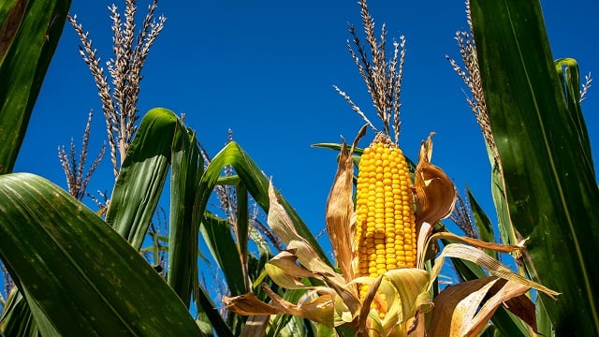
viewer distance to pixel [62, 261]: 701 mm
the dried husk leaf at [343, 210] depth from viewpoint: 877 mm
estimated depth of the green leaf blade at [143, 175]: 999 mm
